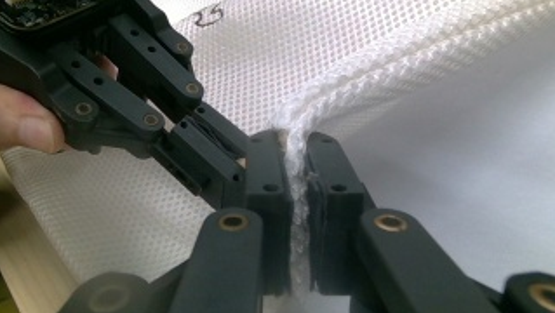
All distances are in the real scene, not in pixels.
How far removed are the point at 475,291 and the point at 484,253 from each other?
12.9cm

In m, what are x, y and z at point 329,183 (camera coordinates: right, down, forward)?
(0.011, 0.005, 0.079)

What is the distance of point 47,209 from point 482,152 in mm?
229

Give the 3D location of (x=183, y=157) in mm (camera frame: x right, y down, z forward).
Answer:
(-35, 0, 139)

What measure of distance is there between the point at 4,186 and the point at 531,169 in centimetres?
32.9

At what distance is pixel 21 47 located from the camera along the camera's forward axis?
5.13 inches

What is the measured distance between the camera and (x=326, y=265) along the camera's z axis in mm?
79

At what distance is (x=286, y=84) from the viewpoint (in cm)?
19.2

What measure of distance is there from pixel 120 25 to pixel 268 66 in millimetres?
79

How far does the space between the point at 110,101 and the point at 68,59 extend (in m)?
0.024

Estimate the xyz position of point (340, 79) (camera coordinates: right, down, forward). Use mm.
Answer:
(19, -24, 115)

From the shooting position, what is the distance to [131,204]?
0.608 feet

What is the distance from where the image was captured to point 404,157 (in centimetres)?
19.8

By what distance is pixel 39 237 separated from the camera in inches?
8.99

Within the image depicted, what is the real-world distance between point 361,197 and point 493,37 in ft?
0.280

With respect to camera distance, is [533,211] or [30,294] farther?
[30,294]

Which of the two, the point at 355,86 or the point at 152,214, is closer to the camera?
the point at 355,86

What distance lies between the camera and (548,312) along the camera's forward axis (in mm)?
53

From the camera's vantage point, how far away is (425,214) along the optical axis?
7.17 inches

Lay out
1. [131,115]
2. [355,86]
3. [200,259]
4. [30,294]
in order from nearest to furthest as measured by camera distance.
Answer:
[200,259], [355,86], [131,115], [30,294]

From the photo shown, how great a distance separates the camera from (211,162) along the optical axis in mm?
129

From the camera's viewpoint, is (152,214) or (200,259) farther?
(152,214)

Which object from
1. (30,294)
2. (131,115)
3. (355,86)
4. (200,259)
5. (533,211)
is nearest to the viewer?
(200,259)
